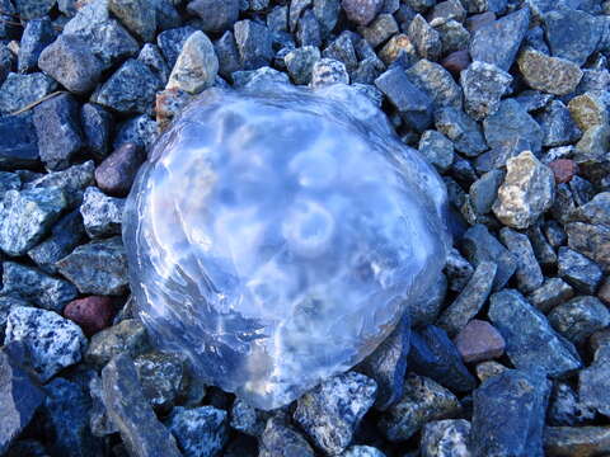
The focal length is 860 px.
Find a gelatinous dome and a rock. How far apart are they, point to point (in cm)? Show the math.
Gelatinous dome: pixel (281, 236), depth ~ 50.7 cm
Rock: pixel (530, 337), depth ~ 52.0 cm
Gap across the image ~ 16.1 cm
Depth gap = 52.0 - 50.7 = 1.3 cm
Straight-line distance = sqrt(gap across the image**2 + depth gap**2) = sqrt(16.1**2 + 1.3**2) = 16.2 cm
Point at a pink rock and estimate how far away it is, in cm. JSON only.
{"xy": [479, 342], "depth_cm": 51.6}
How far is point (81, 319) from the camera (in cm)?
52.1
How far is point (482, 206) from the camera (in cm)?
57.3
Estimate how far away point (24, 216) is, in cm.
53.7
